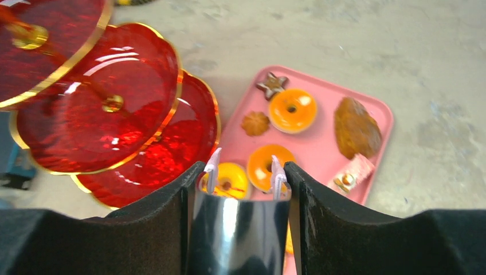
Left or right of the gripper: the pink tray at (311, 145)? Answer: Right
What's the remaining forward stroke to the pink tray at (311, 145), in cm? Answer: Approximately 14.4 cm
